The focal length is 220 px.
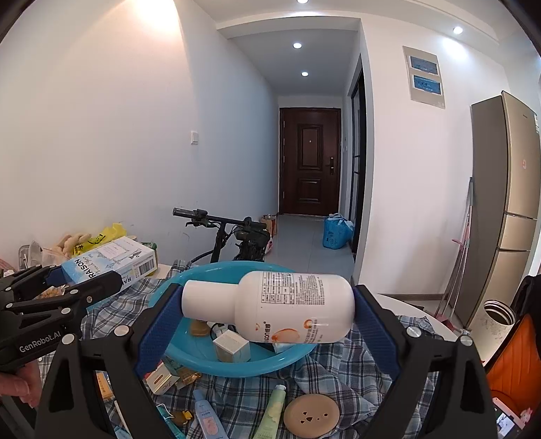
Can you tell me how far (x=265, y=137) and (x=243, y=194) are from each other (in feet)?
4.000

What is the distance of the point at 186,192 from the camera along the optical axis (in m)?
1.395

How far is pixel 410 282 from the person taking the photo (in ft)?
4.963

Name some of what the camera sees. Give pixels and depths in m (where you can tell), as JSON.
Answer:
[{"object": "small blue tube", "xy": [209, 420]}, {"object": "tan round disc", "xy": [312, 416]}, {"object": "plaid cloth", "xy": [340, 371], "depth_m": 0.298}, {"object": "green tube", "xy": [272, 416]}, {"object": "white bottle", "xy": [284, 308], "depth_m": 0.092}, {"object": "small cream box", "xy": [231, 346], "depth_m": 0.313}]

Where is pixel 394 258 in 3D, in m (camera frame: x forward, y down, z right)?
(1.509, 0.307, 0.999)

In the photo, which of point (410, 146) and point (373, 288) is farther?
point (373, 288)

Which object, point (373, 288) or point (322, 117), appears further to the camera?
point (322, 117)

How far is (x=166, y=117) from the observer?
3.527 feet

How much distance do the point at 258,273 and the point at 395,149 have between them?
1.597 meters

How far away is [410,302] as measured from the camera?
149.5 centimetres

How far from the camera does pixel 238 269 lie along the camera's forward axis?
531 millimetres

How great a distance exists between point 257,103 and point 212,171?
153.0 cm

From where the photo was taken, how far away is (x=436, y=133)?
117.0cm

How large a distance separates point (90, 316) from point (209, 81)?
1.747 metres

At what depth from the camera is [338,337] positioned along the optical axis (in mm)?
94

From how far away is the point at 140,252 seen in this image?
17.4 cm

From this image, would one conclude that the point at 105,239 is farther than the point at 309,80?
No

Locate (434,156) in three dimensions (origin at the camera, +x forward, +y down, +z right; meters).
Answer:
(1.224, -0.482, 1.237)
